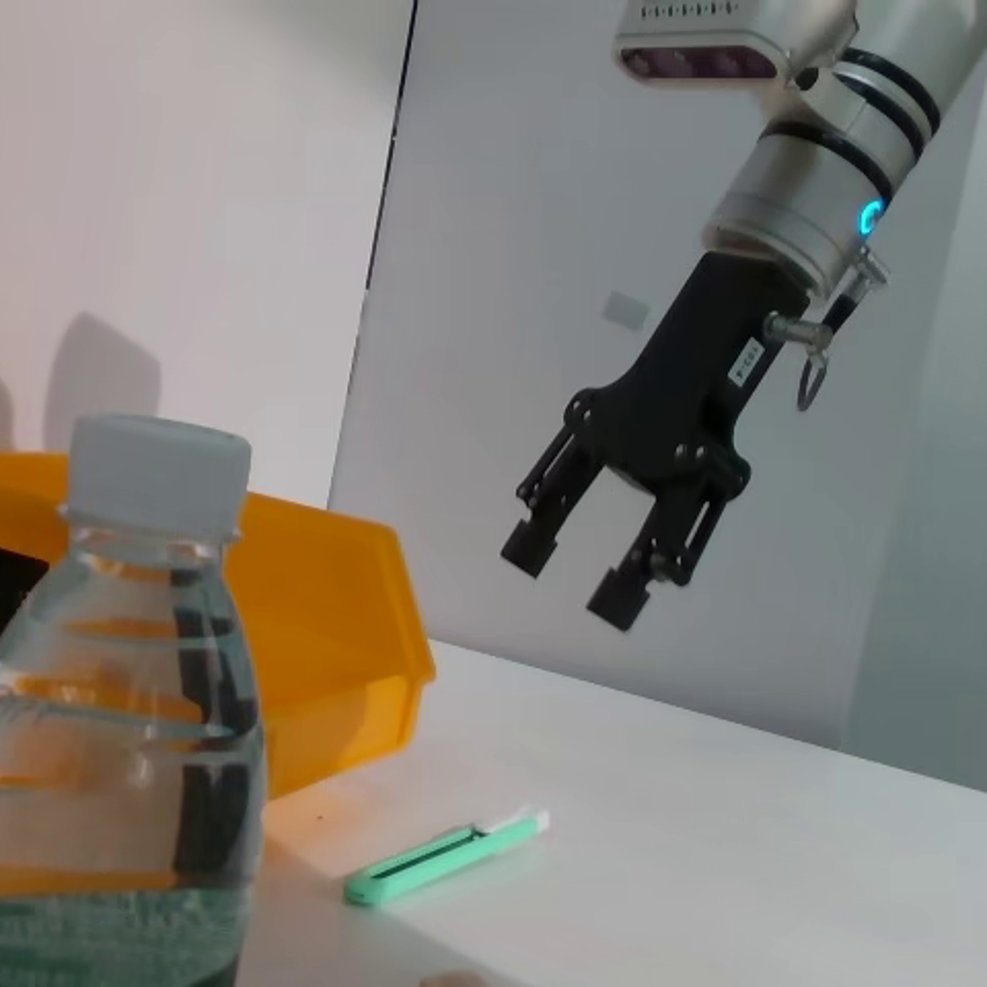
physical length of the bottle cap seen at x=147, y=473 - 0.03 m.
